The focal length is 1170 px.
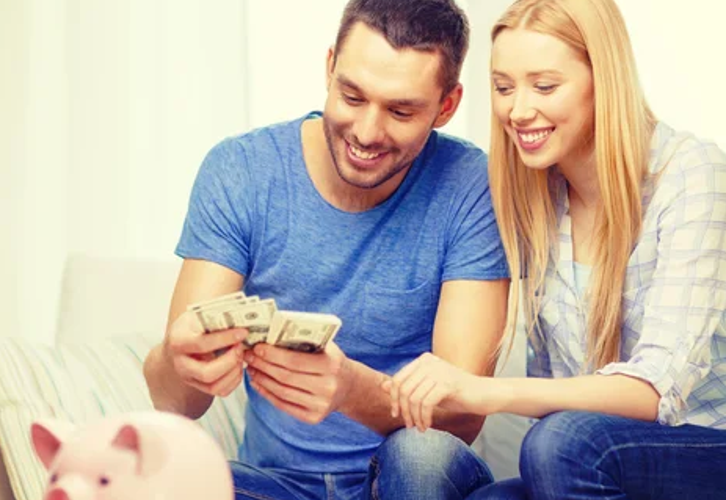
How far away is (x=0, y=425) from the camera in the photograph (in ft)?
6.71

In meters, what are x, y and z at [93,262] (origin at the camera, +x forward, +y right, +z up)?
(2.53, -0.58, -0.03)

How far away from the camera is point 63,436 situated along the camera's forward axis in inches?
48.2

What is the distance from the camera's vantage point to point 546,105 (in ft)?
6.06

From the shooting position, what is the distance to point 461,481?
185 centimetres

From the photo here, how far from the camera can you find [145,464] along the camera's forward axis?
3.76ft

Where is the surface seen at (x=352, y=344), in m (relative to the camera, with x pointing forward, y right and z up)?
(2.09, -0.02, -0.17)

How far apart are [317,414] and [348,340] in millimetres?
361

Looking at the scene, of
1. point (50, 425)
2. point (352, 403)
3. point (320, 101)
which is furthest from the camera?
point (320, 101)

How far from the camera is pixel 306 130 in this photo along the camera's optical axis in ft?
7.30

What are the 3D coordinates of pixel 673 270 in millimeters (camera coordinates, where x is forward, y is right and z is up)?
(1751, 465, -31)

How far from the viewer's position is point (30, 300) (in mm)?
3868

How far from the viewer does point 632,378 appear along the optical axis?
1694 mm

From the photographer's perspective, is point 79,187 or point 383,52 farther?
point 79,187

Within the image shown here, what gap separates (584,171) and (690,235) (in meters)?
0.26

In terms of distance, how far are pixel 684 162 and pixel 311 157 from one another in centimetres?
70

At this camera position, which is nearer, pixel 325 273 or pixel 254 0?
pixel 325 273

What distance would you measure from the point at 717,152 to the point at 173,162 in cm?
220

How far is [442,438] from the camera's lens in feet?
6.00

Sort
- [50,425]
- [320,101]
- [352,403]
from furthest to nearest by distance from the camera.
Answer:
[320,101], [352,403], [50,425]

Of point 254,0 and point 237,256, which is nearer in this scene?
point 237,256

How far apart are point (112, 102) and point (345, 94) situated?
1883 millimetres

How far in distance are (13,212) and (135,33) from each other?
0.72 metres
